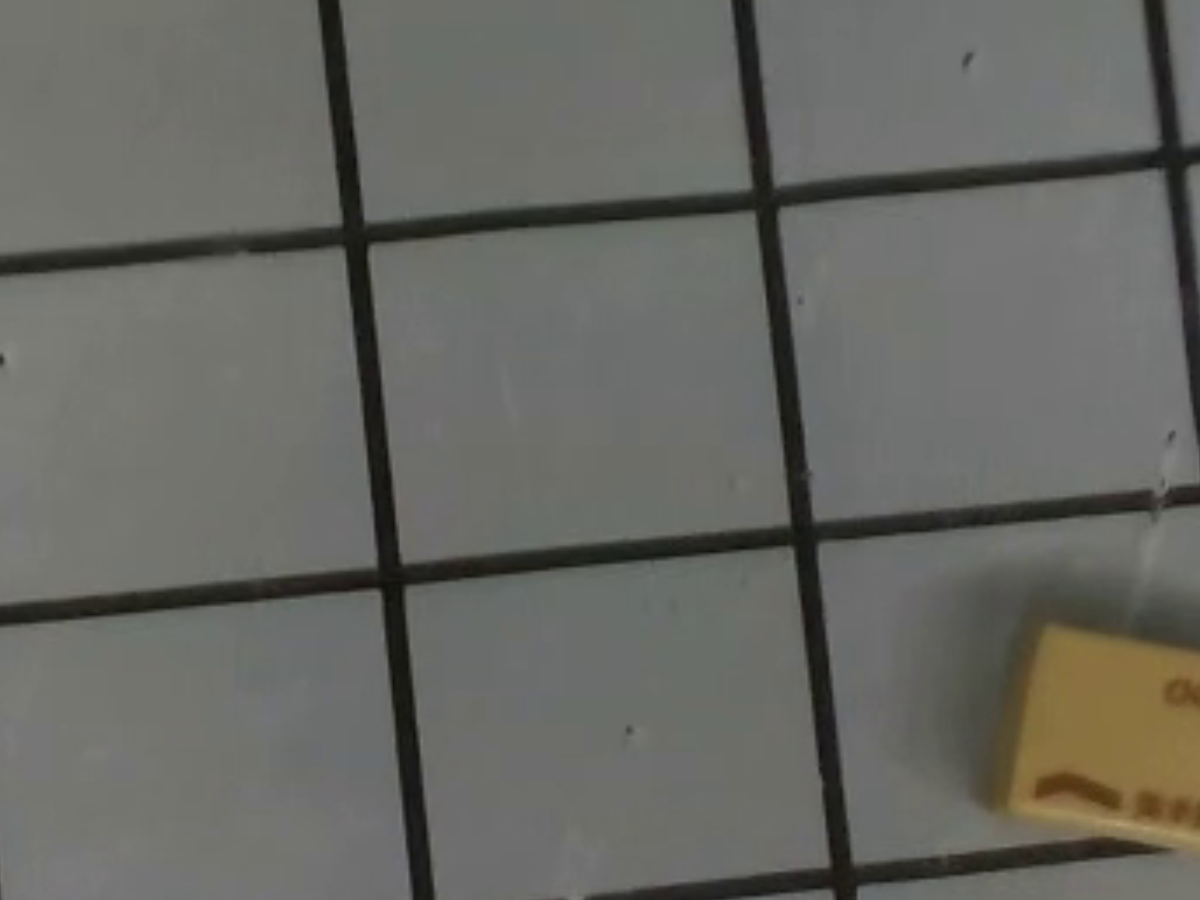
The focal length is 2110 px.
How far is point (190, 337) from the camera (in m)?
0.239
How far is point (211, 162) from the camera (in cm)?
24.0
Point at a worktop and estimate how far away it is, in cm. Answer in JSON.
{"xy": [141, 474], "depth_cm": 23.8}
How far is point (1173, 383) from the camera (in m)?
0.245
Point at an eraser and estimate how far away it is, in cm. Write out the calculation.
Pixel: (1163, 744)
Opposite edges: (1140, 843), (1179, 647)
Span in the image = √((1179 − 1140)² + (843 − 647)²) = 200 px
Actual span ≈ 2.2 cm
Distance = focal length × actual span / span in the image = 2110 × 2.2 / 200 = 23.2 cm
